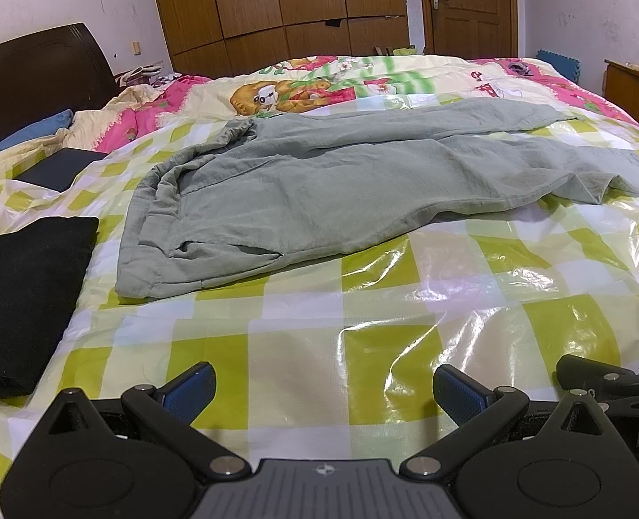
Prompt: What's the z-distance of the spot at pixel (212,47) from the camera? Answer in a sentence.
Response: Along the camera's viewing axis, the spot at pixel (212,47) is 192.0 centimetres out.

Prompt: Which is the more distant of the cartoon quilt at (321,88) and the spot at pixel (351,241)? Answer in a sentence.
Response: Out of the cartoon quilt at (321,88) and the spot at pixel (351,241), the one further from the camera is the cartoon quilt at (321,88).

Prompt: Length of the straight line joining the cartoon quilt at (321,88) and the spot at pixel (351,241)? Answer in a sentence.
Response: The real-world distance between the cartoon quilt at (321,88) and the spot at pixel (351,241) is approximately 59.3 centimetres.

